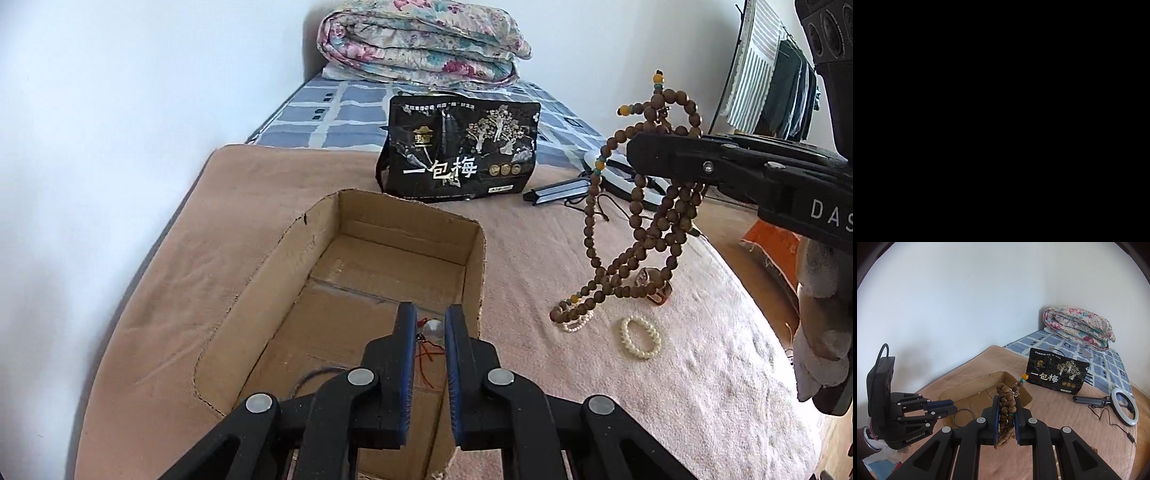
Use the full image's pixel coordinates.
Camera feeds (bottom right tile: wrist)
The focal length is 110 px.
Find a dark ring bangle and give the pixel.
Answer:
(963, 416)

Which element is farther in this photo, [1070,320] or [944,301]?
[1070,320]

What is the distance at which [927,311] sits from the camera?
1.006 ft

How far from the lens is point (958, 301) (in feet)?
1.27

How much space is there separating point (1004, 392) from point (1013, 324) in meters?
0.72

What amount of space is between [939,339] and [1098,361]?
3.387 feet

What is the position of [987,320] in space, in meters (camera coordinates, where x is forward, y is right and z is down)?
(0.561, -0.095, -0.263)

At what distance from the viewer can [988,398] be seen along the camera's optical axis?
0.38m

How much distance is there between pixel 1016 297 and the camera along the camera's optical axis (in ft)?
2.12

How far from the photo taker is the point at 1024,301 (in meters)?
0.73

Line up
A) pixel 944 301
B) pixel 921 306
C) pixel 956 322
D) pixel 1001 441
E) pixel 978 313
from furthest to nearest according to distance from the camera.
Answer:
pixel 978 313
pixel 956 322
pixel 944 301
pixel 921 306
pixel 1001 441

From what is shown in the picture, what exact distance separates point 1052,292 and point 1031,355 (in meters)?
1.13

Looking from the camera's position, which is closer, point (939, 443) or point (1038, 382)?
point (939, 443)

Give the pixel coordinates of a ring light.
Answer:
(1125, 409)

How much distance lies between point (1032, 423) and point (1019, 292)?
0.80 meters

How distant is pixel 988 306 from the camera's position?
52.3cm

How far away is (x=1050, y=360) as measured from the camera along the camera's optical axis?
0.38 metres

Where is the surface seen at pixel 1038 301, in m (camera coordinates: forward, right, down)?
(0.864, 0.309, -0.628)

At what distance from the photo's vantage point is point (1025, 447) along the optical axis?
250 mm
